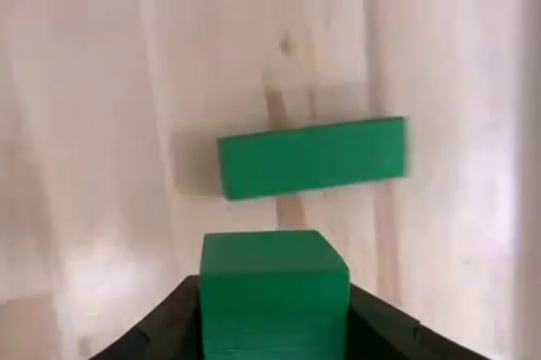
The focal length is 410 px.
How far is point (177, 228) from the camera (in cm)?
16.7
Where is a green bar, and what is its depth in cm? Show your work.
Position in the image: (311, 157)
Edge pixels: (220, 169), (406, 147)
Size in pixels = √((406 − 220)² + (169 − 147)²) = 187 px
Physical size ≈ 7.5 cm
Distance = focal length × physical size ÷ size in pixels = 410 × 7.5 ÷ 187 = 16.4 cm
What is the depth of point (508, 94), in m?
0.180
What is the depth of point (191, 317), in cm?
8.0
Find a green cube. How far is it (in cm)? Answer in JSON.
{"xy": [274, 278], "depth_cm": 8.1}
